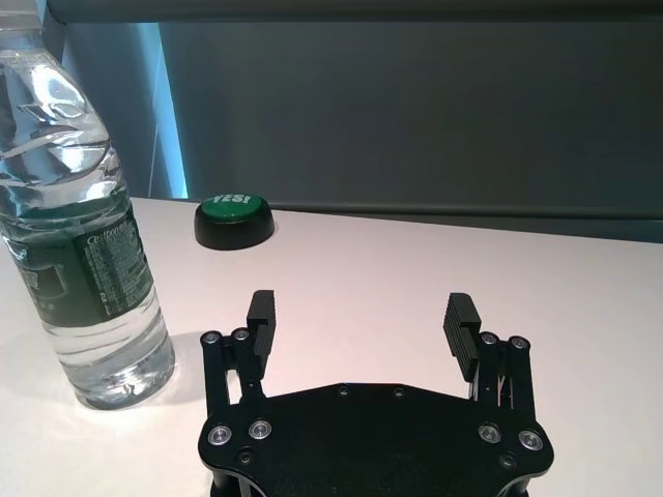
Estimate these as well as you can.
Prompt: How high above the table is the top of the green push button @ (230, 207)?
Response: Its top is 3.9 centimetres up.

